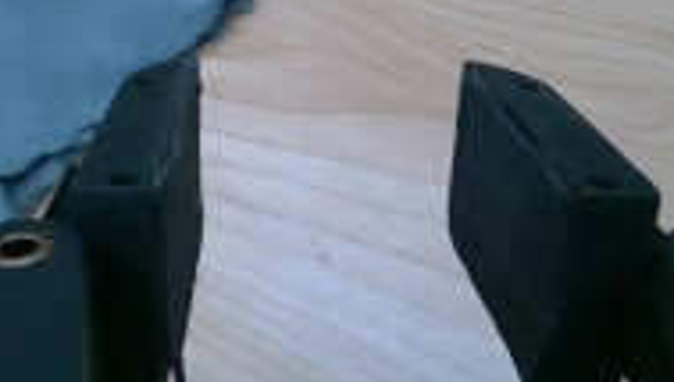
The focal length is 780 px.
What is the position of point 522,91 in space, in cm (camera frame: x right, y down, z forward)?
(2.2, -1.2, 9.5)

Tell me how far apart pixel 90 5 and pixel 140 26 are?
21 millimetres

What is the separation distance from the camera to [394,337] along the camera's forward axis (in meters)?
0.163

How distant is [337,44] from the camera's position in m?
0.215

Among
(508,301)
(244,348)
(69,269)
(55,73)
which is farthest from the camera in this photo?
(55,73)

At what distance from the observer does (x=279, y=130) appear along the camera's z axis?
0.197 m

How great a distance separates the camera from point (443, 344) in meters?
0.162

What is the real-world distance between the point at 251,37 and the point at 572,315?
6.20 inches

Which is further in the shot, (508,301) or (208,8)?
(208,8)

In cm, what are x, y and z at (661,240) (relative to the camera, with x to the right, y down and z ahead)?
(2.9, 0.4, 7.5)

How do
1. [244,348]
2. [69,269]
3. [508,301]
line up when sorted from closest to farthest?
[69,269] → [508,301] → [244,348]

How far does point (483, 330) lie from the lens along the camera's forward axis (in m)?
0.163

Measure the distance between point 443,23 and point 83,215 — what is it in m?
0.163

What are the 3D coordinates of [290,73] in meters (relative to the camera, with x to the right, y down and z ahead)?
(-0.013, -0.032, 0.209)

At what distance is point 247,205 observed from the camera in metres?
0.184

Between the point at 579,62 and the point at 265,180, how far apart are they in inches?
3.47

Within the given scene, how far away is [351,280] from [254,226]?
0.086 feet

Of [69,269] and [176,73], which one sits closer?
[69,269]

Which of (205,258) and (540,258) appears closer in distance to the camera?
(540,258)

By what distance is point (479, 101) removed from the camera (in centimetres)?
9.6

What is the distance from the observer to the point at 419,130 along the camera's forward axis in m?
0.195

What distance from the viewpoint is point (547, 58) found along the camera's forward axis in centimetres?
20.8
